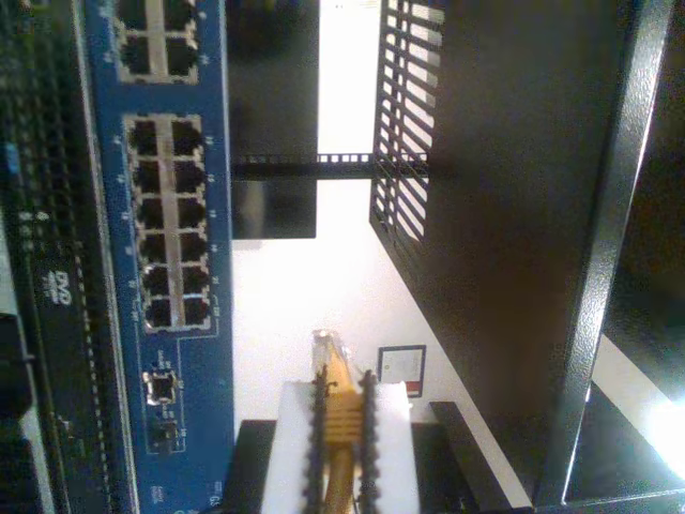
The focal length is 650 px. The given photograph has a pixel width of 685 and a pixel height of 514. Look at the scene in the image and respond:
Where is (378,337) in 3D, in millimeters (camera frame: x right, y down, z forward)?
(126, 372, 2917)

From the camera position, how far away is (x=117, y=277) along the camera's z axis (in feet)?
0.808

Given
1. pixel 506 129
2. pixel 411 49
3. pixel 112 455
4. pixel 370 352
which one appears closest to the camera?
pixel 112 455

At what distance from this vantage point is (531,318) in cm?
32.9

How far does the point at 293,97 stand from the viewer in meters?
1.343

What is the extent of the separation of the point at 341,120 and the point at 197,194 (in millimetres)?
1603

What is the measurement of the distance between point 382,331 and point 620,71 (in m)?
2.693

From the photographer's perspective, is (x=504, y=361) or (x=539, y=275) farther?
(x=504, y=361)

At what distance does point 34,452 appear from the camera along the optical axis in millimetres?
255

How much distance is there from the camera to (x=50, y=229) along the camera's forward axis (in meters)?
0.225

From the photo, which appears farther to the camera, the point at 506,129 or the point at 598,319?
the point at 506,129

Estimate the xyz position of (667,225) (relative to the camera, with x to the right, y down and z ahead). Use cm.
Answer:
(26.1, -2.4, 54.2)

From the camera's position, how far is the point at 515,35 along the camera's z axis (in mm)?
333

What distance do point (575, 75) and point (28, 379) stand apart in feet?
0.821

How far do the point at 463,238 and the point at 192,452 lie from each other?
0.216 meters

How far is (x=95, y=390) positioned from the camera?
255mm

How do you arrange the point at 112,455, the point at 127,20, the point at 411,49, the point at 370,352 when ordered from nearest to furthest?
the point at 127,20
the point at 112,455
the point at 411,49
the point at 370,352

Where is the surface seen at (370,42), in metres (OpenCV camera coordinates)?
(0.055, -0.572, 1.763)

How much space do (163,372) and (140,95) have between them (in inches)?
4.40

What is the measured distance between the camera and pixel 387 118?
603 mm

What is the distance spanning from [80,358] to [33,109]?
0.307 feet

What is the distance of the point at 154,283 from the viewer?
0.827 feet
